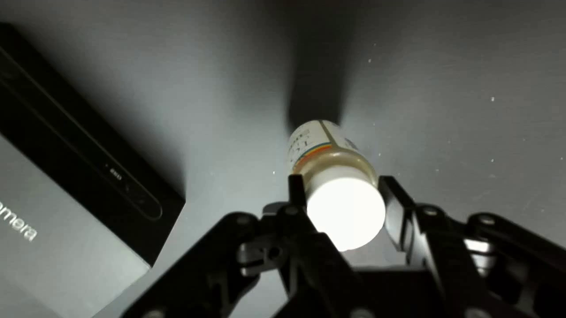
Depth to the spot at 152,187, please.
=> Looks like 27.9 centimeters.
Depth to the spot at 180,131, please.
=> Looks like 28.8 centimeters.
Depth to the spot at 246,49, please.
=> Looks like 26.8 centimeters.
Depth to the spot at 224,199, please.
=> Looks like 31.2 centimeters.
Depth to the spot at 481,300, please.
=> Looks like 7.3 centimeters.
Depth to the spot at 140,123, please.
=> Looks like 28.4 centimeters.
